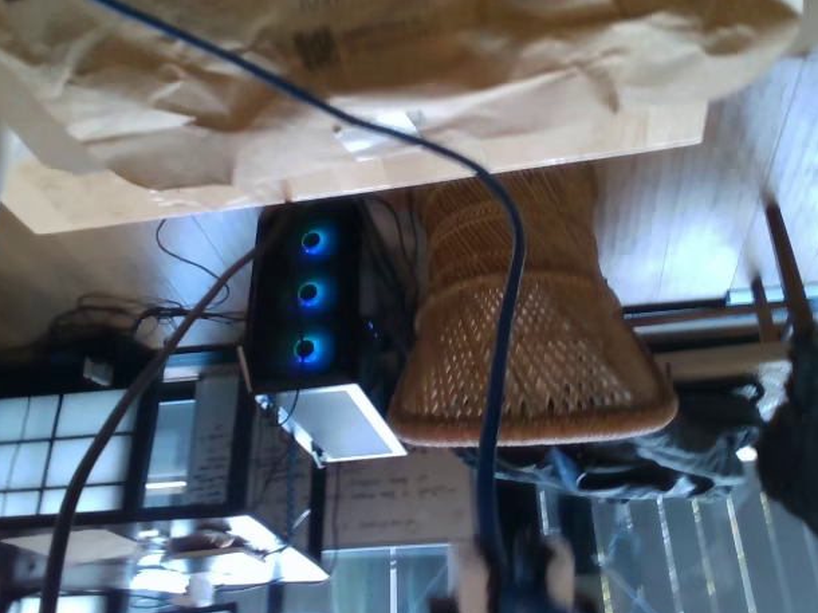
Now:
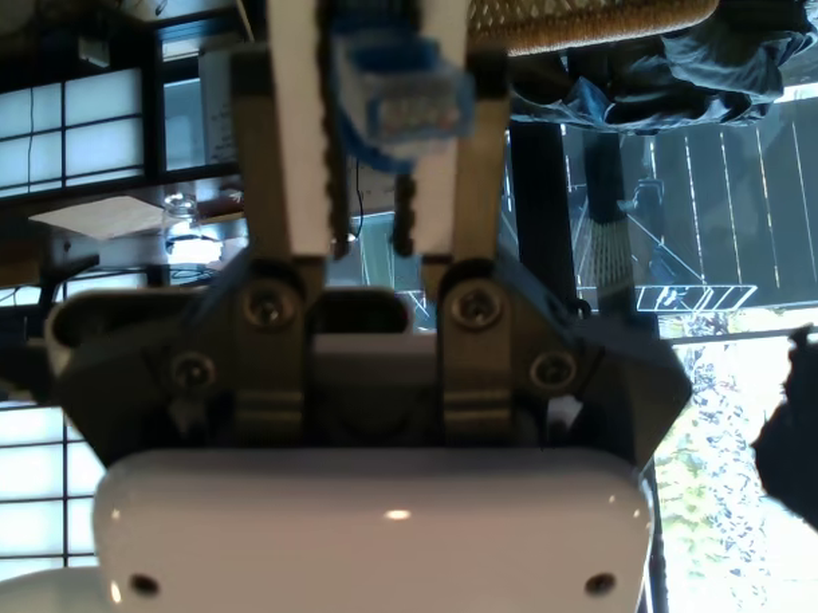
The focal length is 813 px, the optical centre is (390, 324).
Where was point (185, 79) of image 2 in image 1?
[181, 400]
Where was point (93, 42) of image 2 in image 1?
[99, 363]
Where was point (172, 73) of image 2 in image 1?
[169, 393]
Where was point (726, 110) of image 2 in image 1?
[691, 487]
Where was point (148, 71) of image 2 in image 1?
[146, 391]
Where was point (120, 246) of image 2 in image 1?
[84, 570]
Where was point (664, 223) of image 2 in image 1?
[640, 575]
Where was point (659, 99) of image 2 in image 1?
[627, 472]
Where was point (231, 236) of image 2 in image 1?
[199, 570]
